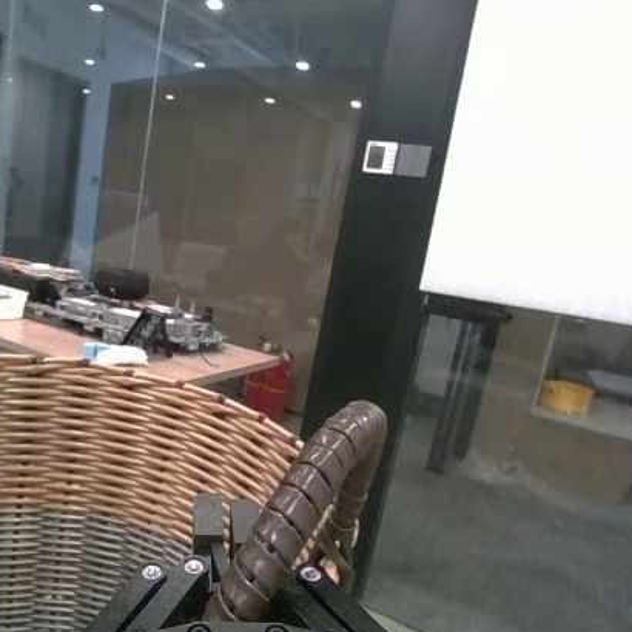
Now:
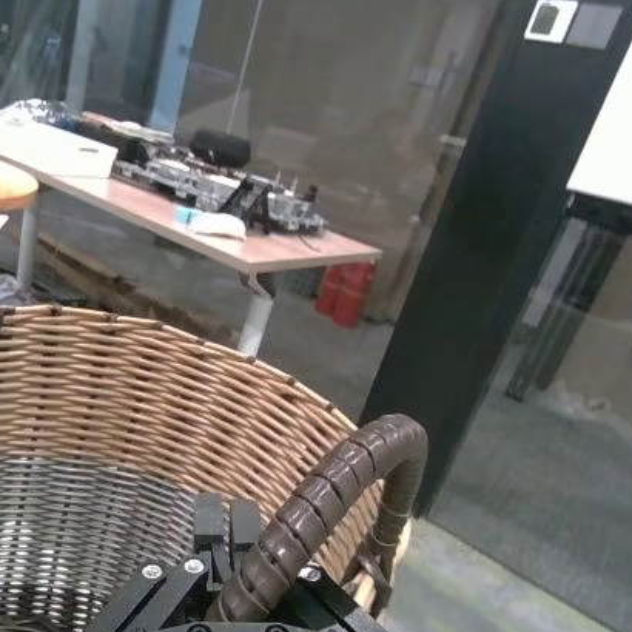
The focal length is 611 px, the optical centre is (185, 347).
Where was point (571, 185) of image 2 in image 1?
[422, 287]
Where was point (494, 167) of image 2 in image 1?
[360, 276]
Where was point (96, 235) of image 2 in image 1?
hidden
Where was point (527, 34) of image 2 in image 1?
[365, 169]
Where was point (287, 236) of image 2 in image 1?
[189, 356]
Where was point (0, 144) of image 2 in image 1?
out of view
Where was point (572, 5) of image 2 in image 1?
[394, 145]
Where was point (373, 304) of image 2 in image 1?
[281, 405]
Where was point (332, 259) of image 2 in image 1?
[234, 372]
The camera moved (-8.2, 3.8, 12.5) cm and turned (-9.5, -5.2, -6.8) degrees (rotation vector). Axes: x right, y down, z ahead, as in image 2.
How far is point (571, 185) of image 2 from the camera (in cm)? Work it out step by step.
In image 1: (422, 287)
Lens distortion: small
With the camera's turn undone = (422, 287) rotated by (9.5, 5.2, 6.8) degrees = (508, 212)
Disparity in x = 508 - 571 = -63 px
Pixels from centre = 508 - 185 = 323 px
Depth = (focal length * move right - pixels from centre * move ahead) / disparity = (611 * (-8.2) - 323 * 12.5) / (-63) = (-5010.2 - 4037.5) / (-63) = -9047.7 / (-63) = 143.6 cm
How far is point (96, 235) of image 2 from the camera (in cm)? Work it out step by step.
In image 1: hidden, so can't triangulate
Depth ≈ 270.1 cm
